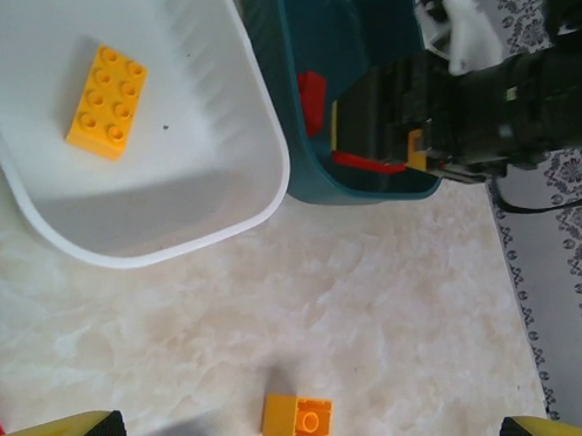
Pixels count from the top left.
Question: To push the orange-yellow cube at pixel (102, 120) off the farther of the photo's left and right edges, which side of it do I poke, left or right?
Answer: left

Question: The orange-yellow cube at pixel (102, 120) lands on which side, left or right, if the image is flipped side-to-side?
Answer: right

